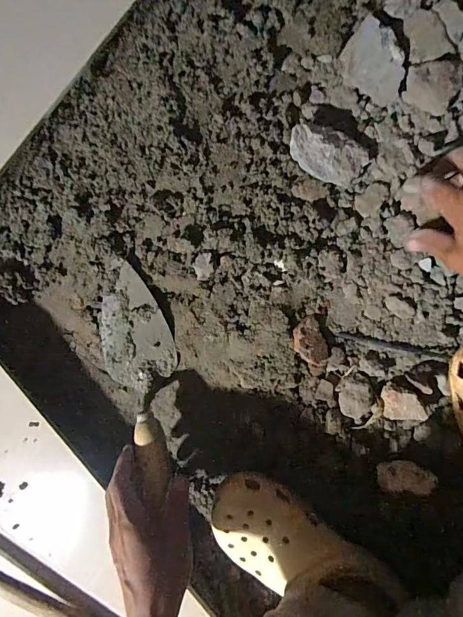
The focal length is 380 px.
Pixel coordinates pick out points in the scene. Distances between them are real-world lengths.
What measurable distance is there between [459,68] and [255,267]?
290 millimetres

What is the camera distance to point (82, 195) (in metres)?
0.458

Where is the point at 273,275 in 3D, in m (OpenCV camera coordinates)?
(0.049, -0.039, 0.445)

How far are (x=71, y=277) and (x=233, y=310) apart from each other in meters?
0.215

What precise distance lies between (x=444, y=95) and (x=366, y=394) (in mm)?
323

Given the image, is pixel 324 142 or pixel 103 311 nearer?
pixel 324 142

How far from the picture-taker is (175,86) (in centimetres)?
41.9

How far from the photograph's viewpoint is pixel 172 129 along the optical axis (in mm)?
427

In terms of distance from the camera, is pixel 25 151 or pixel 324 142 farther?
pixel 25 151

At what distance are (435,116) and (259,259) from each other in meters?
0.236

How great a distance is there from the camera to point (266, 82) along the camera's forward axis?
0.413 metres

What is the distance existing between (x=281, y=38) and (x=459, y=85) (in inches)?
7.54

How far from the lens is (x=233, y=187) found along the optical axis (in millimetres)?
436

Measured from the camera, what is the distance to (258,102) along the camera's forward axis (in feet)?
1.367

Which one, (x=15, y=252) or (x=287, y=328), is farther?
(x=15, y=252)

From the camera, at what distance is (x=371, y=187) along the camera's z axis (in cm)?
42.3

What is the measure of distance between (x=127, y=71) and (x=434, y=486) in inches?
22.54

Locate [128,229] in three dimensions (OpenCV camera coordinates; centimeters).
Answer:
(-12.3, -9.4, 45.9)

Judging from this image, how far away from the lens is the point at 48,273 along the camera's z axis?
495 mm

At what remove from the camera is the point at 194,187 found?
439mm

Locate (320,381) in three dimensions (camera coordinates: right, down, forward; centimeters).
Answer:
(10.5, 8.6, 44.9)
